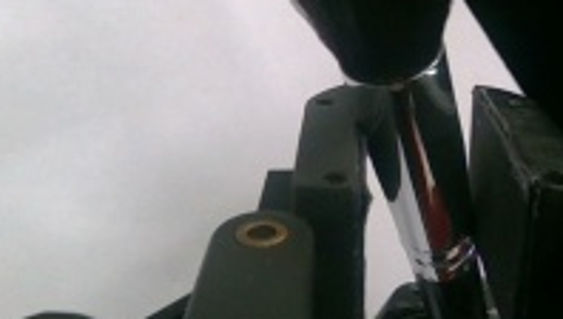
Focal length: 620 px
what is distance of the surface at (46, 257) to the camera The camera is 18 centimeters from the surface at (46, 257).
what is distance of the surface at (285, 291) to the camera The camera is 6 centimeters from the surface at (285, 291).
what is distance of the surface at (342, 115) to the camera The camera is 10 centimeters from the surface at (342, 115).
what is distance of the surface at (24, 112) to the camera The camera is 19 centimeters from the surface at (24, 112).
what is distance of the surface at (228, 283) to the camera The camera is 7 centimeters from the surface at (228, 283).
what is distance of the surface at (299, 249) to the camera The camera is 7 centimeters from the surface at (299, 249).
